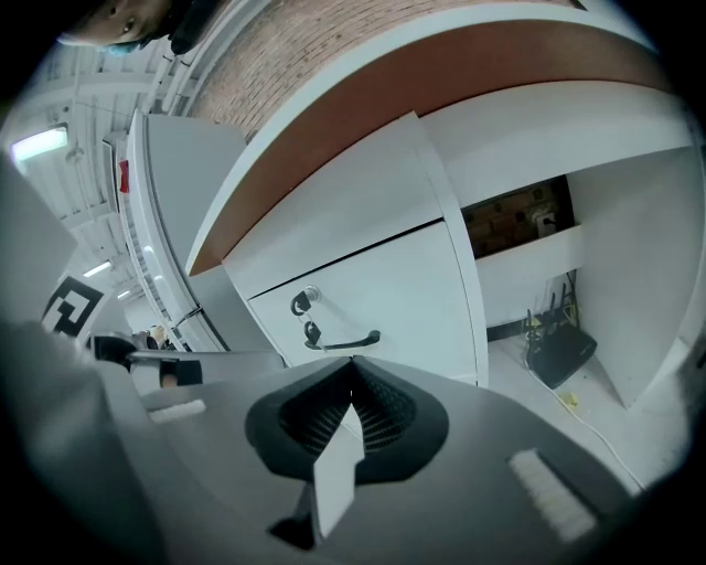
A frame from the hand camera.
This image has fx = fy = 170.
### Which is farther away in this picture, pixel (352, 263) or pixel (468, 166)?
Pixel (352, 263)

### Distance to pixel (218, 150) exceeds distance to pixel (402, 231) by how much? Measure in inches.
~15.1 inches

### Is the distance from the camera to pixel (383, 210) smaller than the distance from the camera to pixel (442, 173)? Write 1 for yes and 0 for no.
0

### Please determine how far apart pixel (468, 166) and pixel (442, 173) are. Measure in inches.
~1.0 inches

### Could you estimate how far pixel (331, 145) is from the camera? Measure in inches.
~4.0 inches

